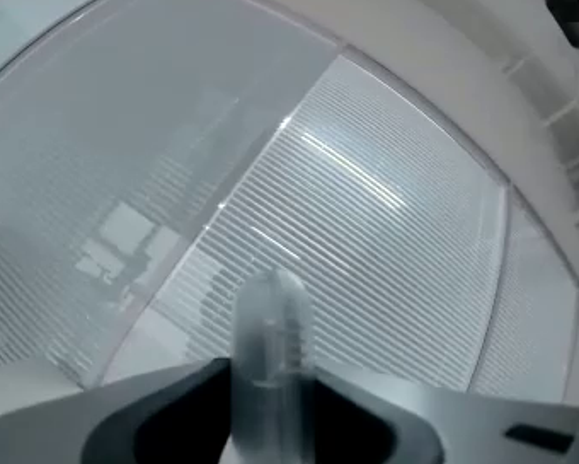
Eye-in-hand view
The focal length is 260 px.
Range to the spot at (423, 309)?
a. 272 mm
b. 387 mm
c. 549 mm
d. 780 mm
d
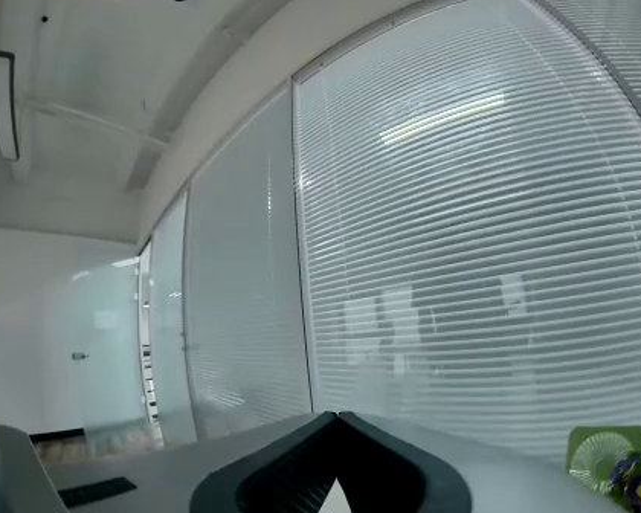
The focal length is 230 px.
Range to the spot at (296, 156)?
a. 898 mm
b. 3076 mm
c. 1662 mm
d. 5693 mm
a
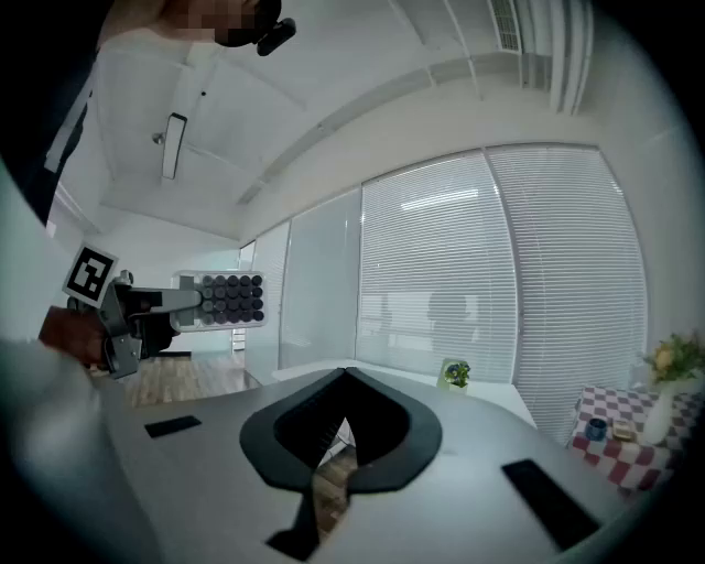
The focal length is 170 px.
Range to the spot at (426, 219)?
a. 1046 mm
b. 256 mm
c. 127 mm
d. 518 mm
a
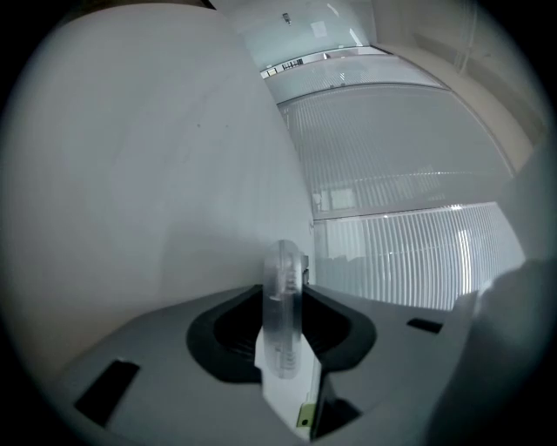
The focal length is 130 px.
Range to the spot at (359, 206)?
a. 238 mm
b. 471 mm
c. 335 mm
b
